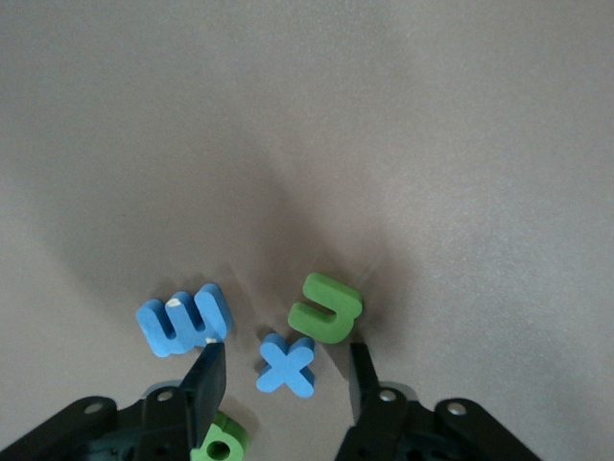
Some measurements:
- From the surface at (x=125, y=393), how far is the blue E-shaped letter located at (x=183, y=322)? No need to be exact.
- 6 cm
- What is the distance between the surface at (x=368, y=358) and the surface at (x=17, y=361), measured point to point? No need to be exact.
- 17 cm
- How much distance separates the camera from the surface at (x=57, y=359)? No need to be exact.
- 17 cm
- Would you say the blue E-shaped letter located at (x=183, y=322) lies more than 30 cm from where the camera is? Reply YES or NO.
- NO
- What's the distance to the surface at (x=17, y=361) from the camera position? No need to be exact.
- 18 cm
